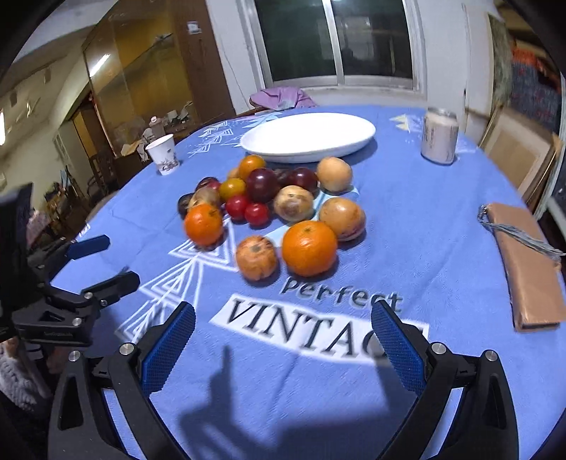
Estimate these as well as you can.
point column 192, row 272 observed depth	0.214 m.
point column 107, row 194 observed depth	1.539 m.
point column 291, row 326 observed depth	0.152 m.
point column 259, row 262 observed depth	0.177 m.
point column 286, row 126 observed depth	0.458 m.
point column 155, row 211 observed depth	0.328 m.
